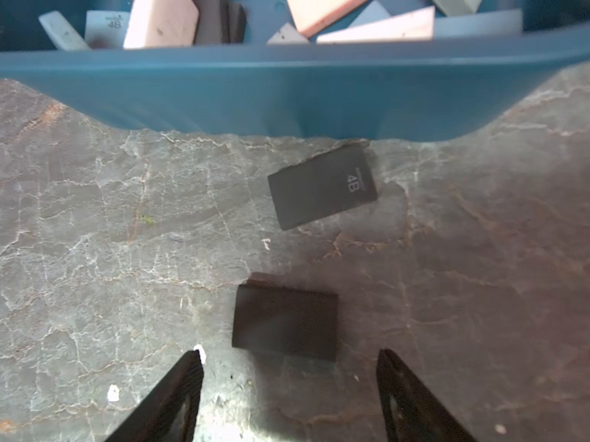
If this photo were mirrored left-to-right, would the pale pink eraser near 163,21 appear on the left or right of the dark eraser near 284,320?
right

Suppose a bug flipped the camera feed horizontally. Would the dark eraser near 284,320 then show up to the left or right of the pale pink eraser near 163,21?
left

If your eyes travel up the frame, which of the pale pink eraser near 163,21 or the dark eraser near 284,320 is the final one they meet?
the pale pink eraser

